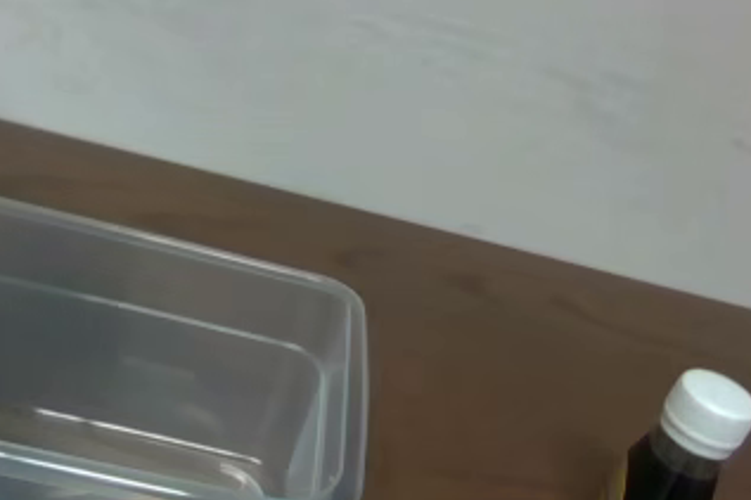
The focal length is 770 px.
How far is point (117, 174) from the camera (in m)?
0.57
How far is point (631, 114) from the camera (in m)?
0.57
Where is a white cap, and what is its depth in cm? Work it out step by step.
Pixel: (711, 406)
Edges: (684, 449), (730, 380)
Size in the image = sqrt((730 - 684)**2 + (449 - 380)**2) = 83 px
Actual size ~ 3.2 cm
Depth = focal length * actual size / size in the image = 770 * 3.2 / 83 = 29.7 cm
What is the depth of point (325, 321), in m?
0.30
